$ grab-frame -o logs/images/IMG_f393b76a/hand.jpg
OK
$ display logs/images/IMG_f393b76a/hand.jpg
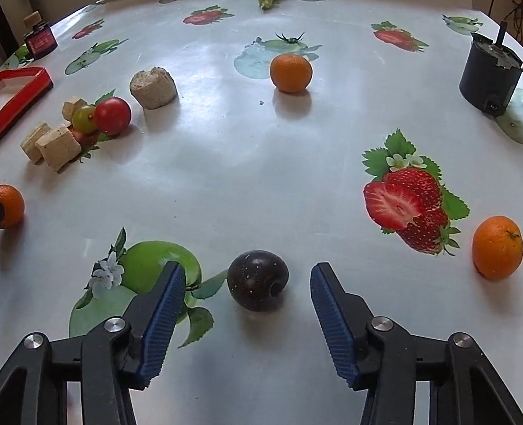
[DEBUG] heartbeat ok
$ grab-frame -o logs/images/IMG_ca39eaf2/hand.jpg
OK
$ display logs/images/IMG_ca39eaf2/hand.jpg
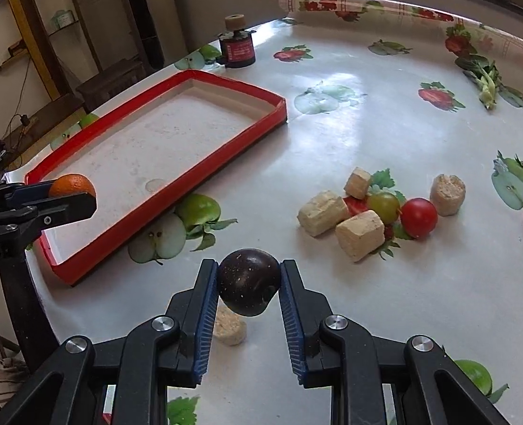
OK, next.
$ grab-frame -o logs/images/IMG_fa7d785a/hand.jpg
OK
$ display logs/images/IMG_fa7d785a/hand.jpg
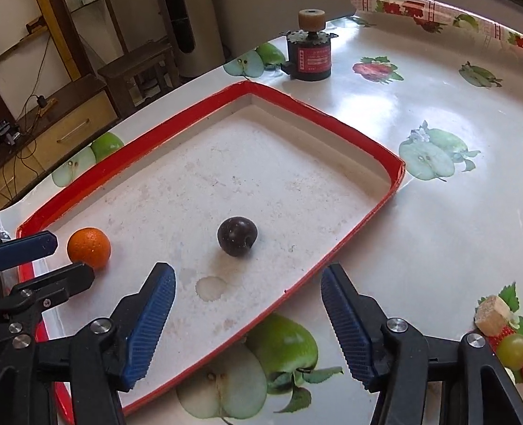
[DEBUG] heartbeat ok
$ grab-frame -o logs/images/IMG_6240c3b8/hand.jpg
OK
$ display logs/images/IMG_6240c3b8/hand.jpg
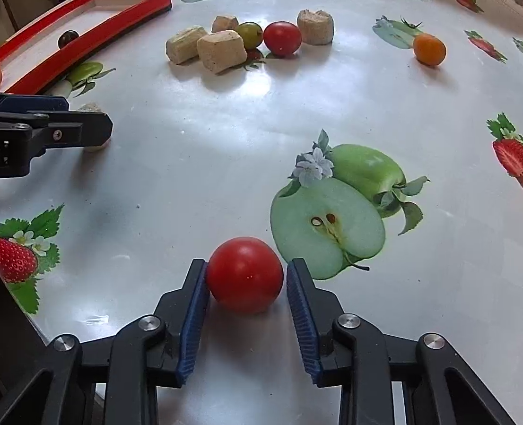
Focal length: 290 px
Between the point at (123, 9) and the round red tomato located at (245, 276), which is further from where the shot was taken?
the point at (123, 9)

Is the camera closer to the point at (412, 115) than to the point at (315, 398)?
no

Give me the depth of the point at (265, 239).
0.140m

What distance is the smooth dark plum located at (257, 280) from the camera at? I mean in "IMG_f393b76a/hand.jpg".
0.121m

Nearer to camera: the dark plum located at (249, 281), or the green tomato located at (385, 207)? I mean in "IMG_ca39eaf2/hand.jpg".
the dark plum

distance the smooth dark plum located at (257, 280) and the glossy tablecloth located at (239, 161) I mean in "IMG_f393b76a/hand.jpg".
0.091m

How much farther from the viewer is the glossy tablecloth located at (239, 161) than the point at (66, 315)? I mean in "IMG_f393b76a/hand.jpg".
0.053m

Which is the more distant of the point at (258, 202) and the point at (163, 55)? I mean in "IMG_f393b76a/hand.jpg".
the point at (163, 55)

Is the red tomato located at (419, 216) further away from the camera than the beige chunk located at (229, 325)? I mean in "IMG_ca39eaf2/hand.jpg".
yes

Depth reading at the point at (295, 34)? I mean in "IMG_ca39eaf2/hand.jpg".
0.547m

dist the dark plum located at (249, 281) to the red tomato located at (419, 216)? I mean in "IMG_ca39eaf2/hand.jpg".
0.159m

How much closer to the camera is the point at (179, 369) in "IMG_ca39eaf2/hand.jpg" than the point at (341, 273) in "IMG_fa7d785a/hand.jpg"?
0.046m

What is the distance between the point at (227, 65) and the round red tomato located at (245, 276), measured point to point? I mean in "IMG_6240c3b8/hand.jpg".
0.170m

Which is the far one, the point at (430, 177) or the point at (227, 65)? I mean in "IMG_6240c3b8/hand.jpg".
the point at (227, 65)

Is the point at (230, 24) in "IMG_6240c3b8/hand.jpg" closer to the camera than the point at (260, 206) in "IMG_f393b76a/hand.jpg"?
no

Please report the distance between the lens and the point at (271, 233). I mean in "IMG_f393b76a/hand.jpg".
0.158m

